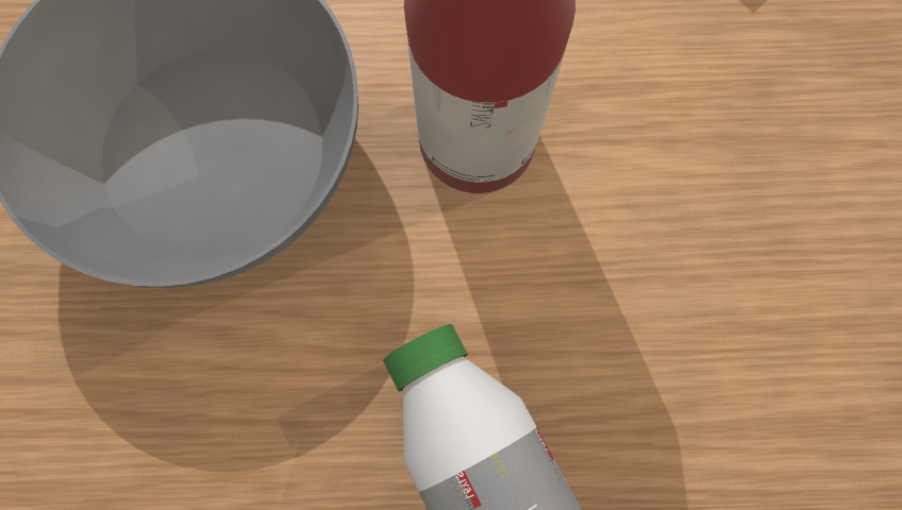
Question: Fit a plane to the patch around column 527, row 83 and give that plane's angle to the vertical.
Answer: 0°

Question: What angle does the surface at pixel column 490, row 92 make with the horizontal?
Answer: 90°

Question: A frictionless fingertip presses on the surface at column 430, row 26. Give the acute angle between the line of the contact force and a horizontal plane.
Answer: 23°

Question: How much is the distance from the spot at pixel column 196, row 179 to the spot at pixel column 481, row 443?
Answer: 0.17 metres

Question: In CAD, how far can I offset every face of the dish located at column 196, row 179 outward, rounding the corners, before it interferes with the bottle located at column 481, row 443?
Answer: 0.06 metres

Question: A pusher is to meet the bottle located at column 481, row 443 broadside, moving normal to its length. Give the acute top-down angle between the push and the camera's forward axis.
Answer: 62°

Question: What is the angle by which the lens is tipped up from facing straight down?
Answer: 13°

